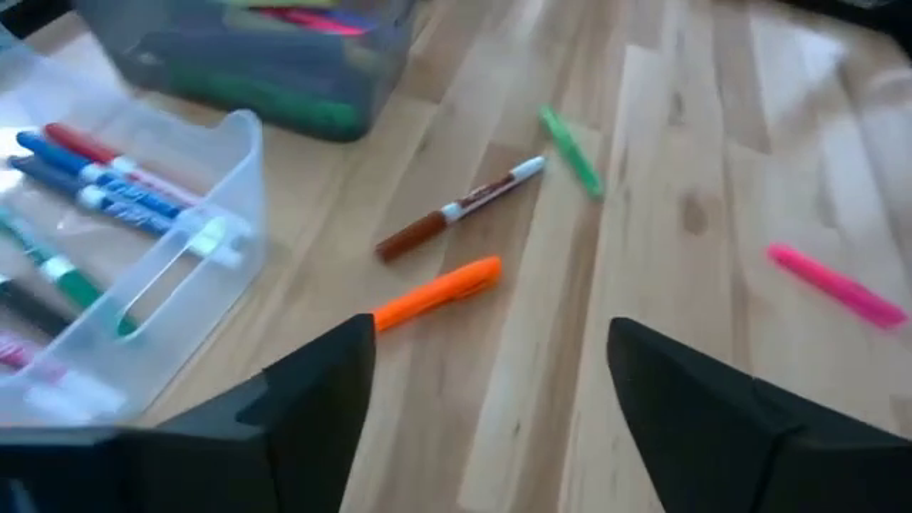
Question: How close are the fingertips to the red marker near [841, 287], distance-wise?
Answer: 12.0 inches

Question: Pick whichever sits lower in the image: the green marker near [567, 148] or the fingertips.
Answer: the fingertips

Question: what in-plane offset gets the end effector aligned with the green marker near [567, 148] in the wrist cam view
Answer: 2.6 inches right and 0.7 inches up

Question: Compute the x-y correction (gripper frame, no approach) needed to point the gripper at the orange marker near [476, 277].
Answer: 0.1 inches left and 1.6 inches down

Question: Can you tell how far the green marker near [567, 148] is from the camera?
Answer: 13.1 inches

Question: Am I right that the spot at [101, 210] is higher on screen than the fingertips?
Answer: yes

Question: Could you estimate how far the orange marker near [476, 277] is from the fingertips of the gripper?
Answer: 5.7 inches

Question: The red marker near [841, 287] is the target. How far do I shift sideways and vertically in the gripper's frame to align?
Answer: 9.4 inches right and 2.4 inches down

